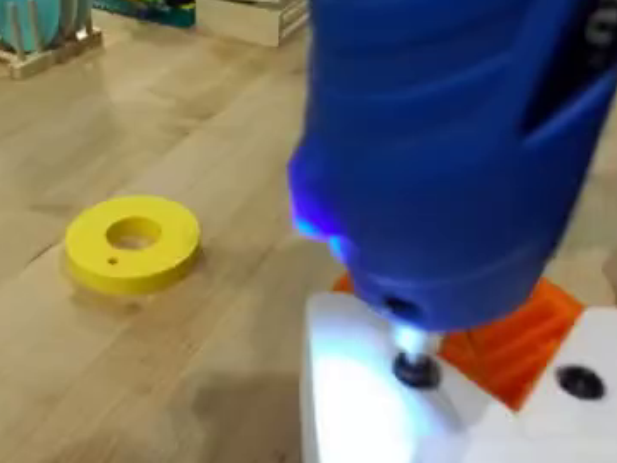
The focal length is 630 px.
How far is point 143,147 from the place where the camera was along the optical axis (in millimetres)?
536

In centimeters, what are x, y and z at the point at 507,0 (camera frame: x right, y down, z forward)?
(2.9, -3.3, 9.0)

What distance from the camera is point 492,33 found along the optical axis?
93 millimetres

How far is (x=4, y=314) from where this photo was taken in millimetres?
371

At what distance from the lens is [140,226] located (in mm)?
434

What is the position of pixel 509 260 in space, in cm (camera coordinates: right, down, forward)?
(3.8, 0.6, 12.2)

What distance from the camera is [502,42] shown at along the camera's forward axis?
3.68 inches

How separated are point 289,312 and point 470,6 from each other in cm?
31.6

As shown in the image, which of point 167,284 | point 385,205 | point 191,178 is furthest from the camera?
point 191,178

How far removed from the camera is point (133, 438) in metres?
0.32

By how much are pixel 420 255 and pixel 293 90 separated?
55.2 centimetres

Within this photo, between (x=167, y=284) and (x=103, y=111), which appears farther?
(x=103, y=111)

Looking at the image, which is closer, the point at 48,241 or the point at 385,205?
the point at 385,205

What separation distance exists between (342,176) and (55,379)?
27.9cm

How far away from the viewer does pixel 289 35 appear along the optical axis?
76.5 cm

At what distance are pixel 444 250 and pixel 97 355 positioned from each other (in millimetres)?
286

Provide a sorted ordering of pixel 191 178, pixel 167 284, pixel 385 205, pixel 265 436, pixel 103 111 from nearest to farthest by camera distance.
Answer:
pixel 385 205 → pixel 265 436 → pixel 167 284 → pixel 191 178 → pixel 103 111

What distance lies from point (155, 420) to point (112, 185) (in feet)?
0.73

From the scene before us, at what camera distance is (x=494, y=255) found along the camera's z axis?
0.12 metres

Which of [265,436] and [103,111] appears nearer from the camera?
[265,436]

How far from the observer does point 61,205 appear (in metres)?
0.46

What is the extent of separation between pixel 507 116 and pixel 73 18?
641mm

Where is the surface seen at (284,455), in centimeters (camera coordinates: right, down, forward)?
(-1.2, 11.2, 31.6)
